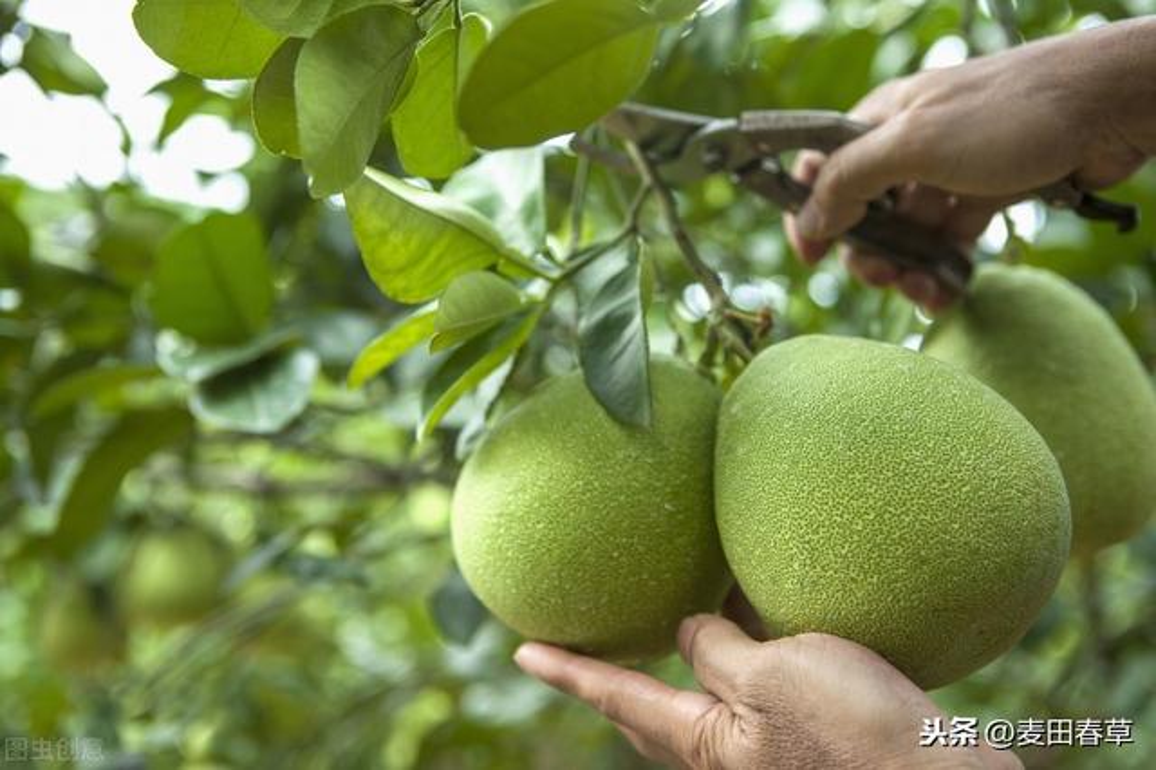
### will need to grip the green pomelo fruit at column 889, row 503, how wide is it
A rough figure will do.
5 inches

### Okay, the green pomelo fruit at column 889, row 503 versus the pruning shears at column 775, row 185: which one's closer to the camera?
the green pomelo fruit

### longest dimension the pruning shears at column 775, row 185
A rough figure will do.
8 inches

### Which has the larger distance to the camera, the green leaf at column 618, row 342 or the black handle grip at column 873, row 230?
the black handle grip

